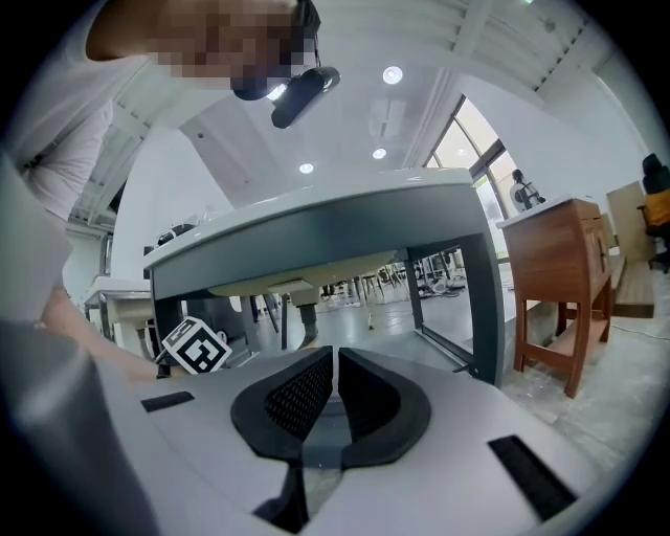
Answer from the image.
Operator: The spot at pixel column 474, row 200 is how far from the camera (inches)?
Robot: 7.0 in
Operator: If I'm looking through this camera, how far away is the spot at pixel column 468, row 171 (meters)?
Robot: 0.183 m
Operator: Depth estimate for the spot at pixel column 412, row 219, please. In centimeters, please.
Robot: 18.6 cm
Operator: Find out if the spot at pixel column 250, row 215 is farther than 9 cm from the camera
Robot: yes
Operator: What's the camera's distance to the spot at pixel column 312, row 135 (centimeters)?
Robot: 412.5 cm
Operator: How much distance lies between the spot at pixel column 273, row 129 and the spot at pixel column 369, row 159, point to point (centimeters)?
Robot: 350.2 cm
